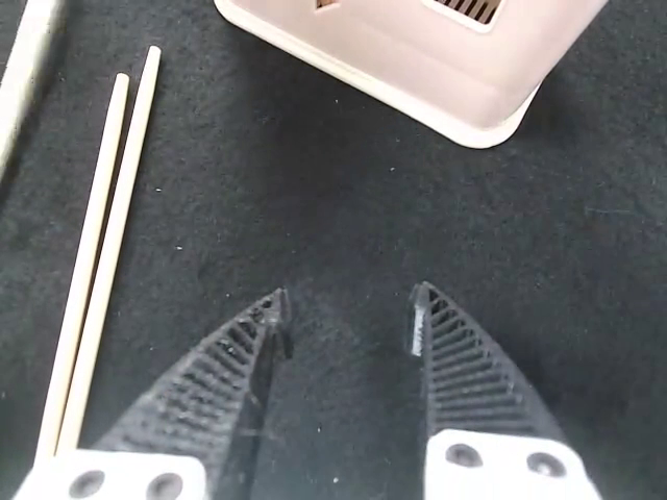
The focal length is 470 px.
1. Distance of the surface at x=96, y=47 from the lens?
8 in.
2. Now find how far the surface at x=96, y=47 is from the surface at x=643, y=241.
9 in.
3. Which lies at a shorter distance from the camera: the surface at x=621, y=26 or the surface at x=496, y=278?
The surface at x=496, y=278.
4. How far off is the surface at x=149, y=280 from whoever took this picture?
7 in.
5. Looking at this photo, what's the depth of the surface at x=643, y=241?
7 in.
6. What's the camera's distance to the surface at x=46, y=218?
7 in.
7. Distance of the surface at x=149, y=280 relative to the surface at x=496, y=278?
5 in.
